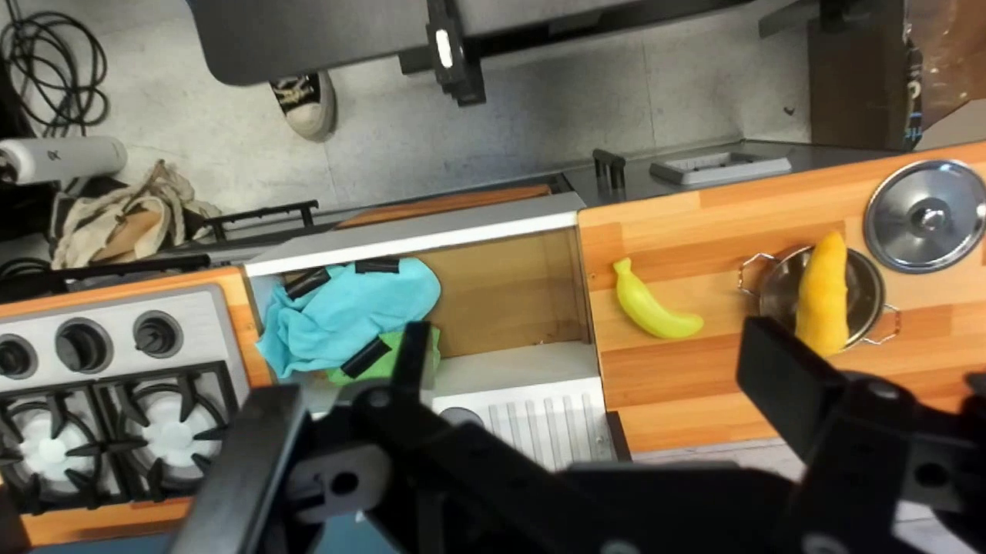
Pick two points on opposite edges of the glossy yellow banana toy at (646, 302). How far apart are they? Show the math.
True size ≈ 8.1 cm
Endpoints: (617, 278), (687, 336)
Size in pixels = sqrt((687 - 617)^2 + (336 - 278)^2) = 91 px
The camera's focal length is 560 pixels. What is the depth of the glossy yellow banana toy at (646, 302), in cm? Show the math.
Distance from the camera = focal length * true size / size in pixels = 560 * 8.1 / 91 = 49.8 cm
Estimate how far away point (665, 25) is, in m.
1.02
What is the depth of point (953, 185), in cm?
46.9
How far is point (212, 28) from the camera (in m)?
0.38
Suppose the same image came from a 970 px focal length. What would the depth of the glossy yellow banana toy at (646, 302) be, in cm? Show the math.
Distance from the camera = focal length * true size / size in pixels = 970 * 8.1 / 91 = 86.3 cm
